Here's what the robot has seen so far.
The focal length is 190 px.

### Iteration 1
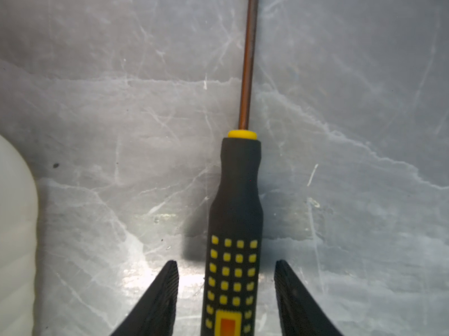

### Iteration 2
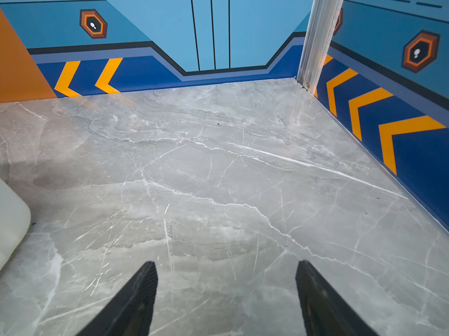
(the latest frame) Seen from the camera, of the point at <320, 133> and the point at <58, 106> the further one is the point at <58, 106>.
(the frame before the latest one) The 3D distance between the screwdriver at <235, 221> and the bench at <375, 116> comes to three inches.
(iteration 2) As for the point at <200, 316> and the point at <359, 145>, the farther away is the point at <359, 145>.
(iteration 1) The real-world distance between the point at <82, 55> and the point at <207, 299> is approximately five inches.
